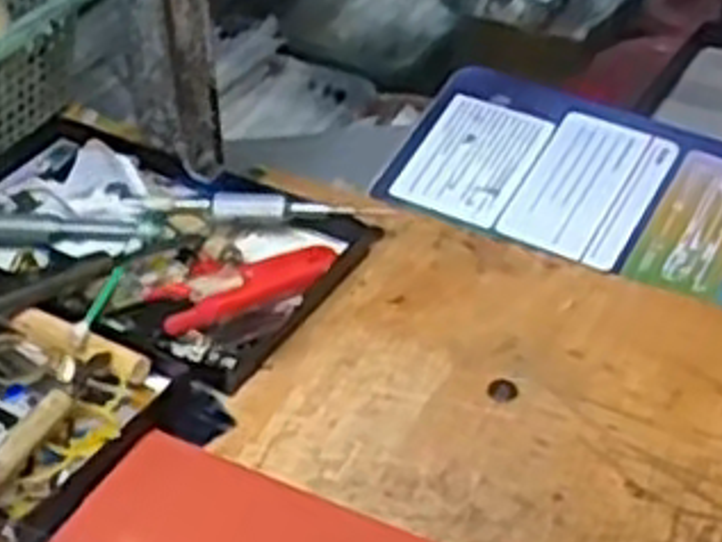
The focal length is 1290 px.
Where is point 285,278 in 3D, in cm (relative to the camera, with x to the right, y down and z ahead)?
(-3.1, 0.3, 52.1)

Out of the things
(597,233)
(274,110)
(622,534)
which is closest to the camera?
(622,534)

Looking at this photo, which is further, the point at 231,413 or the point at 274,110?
the point at 274,110

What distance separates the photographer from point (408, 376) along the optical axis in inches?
19.58

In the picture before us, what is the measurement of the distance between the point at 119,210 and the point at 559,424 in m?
0.203

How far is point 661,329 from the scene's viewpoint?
0.511 metres

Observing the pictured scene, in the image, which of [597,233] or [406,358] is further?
[597,233]

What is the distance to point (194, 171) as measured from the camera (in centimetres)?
58.8

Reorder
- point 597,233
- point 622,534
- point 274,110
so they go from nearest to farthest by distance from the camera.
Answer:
point 622,534 → point 597,233 → point 274,110

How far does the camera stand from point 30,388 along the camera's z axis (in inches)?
19.02

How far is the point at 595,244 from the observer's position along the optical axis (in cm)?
56.2

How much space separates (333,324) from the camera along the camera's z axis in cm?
51.9

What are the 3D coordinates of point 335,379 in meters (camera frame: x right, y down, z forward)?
(-0.010, 0.041, 0.497)

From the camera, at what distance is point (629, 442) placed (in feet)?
1.536

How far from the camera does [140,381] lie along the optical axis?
1.592 feet

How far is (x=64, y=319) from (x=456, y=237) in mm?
171

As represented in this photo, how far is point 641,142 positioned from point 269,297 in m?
0.191

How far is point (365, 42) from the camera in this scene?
0.870 metres

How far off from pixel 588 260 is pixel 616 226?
0.070ft

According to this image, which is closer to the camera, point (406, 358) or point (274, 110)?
point (406, 358)

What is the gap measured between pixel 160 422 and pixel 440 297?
130 mm

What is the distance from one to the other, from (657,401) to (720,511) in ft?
0.173

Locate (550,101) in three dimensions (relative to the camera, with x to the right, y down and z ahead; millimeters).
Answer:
(86, -78, 609)
